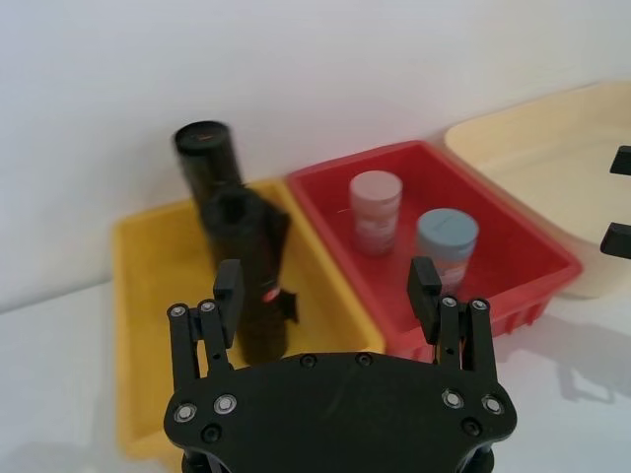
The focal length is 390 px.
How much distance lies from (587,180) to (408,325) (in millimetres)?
361

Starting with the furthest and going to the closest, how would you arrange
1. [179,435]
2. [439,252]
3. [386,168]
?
[386,168] > [439,252] > [179,435]

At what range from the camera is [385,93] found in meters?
0.421

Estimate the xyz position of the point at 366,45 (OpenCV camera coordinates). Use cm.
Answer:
(5.1, -18.9, 37.9)

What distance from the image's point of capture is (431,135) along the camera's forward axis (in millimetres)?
485

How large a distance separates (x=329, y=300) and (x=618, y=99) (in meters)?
0.547

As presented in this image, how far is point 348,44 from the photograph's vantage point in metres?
0.371

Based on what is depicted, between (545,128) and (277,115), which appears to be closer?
(277,115)

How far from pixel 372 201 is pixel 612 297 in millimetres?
251

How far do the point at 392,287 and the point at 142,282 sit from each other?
256 millimetres

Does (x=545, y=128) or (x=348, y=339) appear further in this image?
(x=545, y=128)

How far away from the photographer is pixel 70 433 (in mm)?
304

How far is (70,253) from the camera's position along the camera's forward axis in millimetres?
376

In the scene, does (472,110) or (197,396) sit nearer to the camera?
(197,396)

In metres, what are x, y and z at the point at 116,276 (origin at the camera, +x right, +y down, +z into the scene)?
(-0.170, 0.033, 0.332)

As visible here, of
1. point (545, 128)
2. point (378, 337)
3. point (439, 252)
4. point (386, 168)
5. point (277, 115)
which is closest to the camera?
point (378, 337)

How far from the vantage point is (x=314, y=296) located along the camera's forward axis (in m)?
0.374

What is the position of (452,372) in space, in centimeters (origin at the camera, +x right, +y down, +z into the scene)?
(4.0, 3.9, 11.1)

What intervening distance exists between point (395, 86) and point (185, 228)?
0.891 ft

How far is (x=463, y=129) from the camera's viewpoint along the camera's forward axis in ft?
1.601

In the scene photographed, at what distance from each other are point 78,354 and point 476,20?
1.734 ft

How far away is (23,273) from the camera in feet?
1.198

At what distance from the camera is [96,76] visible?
0.966 feet
